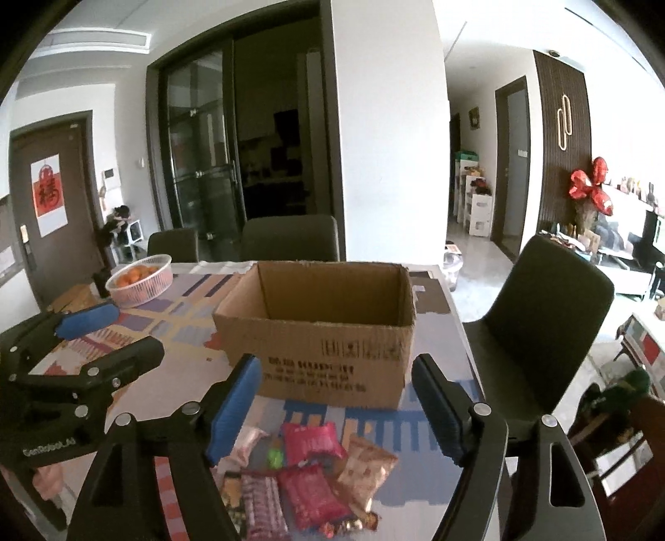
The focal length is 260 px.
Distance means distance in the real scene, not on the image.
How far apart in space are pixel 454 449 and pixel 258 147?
6.092ft

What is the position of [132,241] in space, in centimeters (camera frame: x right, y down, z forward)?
(-178.9, -39.1, 170.4)

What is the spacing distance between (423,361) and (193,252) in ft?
3.314

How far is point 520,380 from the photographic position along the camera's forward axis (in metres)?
0.551

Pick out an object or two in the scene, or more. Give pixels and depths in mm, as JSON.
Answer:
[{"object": "tan packet", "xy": [366, 466], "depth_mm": 209}]

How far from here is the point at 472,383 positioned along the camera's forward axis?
1.092ft

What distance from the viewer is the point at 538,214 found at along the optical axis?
1.771 m

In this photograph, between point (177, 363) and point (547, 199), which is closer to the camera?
point (177, 363)

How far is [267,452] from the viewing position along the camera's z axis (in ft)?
0.865

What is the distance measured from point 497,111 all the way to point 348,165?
8.862 feet

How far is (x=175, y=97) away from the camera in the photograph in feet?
4.230

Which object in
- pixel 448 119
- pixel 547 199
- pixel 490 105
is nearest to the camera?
pixel 448 119

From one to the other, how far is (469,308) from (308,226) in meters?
1.450

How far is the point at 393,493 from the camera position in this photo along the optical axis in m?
0.209

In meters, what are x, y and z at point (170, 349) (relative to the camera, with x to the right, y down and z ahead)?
(-0.341, 0.129, 0.436)

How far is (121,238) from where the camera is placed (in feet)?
5.431

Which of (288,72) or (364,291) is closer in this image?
(364,291)

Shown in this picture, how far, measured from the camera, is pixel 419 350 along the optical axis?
0.415m
